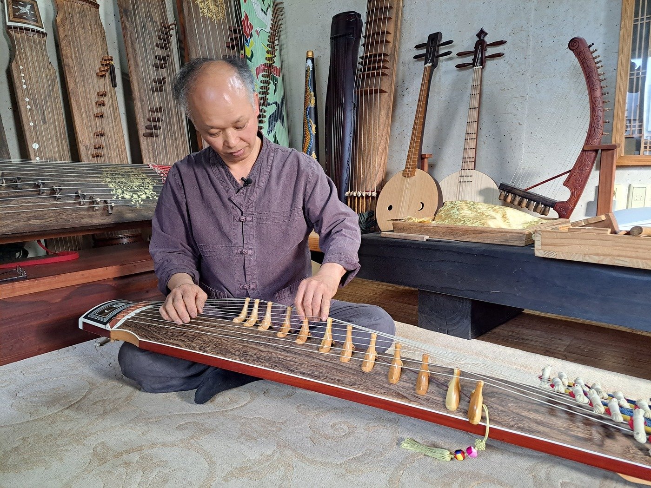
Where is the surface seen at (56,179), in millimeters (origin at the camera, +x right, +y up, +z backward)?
(-1183, 284, -1850)

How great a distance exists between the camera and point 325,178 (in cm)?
145

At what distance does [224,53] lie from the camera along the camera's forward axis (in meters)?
2.74

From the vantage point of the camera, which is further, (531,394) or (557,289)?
(557,289)

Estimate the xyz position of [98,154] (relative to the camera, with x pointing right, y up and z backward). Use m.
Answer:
(-1.34, 0.53, -2.47)

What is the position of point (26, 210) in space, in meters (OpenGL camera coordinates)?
(-1.19, 0.13, -1.68)

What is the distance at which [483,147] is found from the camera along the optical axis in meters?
2.43

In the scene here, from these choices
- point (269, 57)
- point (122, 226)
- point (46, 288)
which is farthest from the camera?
point (269, 57)

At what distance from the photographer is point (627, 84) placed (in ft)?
6.20

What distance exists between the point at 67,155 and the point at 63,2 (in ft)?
2.88

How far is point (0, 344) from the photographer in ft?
5.19

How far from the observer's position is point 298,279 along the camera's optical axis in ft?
4.87

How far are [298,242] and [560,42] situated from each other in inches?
69.3

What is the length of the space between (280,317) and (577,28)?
2057 millimetres

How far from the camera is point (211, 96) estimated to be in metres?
1.14

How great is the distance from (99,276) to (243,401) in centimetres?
101

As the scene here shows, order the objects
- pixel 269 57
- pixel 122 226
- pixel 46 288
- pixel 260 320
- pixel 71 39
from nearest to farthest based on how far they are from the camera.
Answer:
pixel 260 320 → pixel 46 288 → pixel 122 226 → pixel 71 39 → pixel 269 57

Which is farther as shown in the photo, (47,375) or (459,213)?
(459,213)

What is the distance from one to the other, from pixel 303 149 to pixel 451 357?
2291 millimetres

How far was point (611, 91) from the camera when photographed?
196cm

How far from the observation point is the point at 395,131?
279cm

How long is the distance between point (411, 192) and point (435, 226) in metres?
0.58

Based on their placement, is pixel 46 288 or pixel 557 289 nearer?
pixel 557 289
